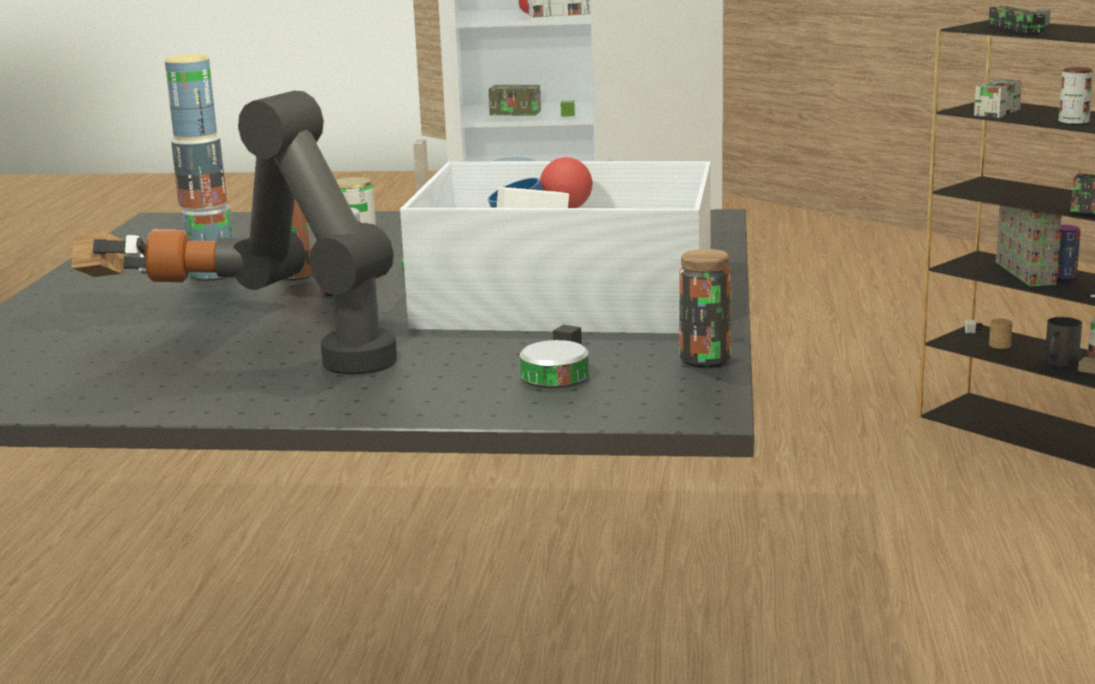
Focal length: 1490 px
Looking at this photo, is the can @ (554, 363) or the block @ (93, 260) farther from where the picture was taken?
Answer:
The block.
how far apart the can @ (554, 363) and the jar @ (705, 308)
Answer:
0.20 m.
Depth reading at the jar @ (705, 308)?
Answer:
1.84 m.
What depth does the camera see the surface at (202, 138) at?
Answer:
2.26 m.
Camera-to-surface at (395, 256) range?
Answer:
2.42 m.
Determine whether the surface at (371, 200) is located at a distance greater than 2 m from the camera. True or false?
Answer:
True.
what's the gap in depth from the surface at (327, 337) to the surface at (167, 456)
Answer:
1.84 m.
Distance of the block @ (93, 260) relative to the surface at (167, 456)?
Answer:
1.75 m.
